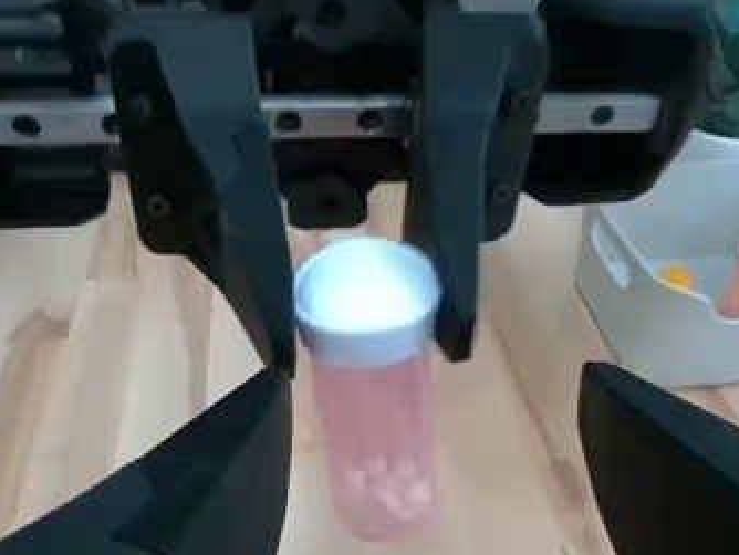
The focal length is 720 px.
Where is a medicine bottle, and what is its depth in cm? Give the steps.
Location: (370, 414)
Opposite edges: (313, 386), (430, 386)
Size in the image = 430 − 313 = 117 px
Physical size ≈ 2.0 cm
Depth = focal length × physical size / size in the image = 720 × 2.0 / 117 = 12.3 cm
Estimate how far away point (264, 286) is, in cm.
11.2
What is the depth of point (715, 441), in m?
0.08
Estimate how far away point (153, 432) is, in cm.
39.7
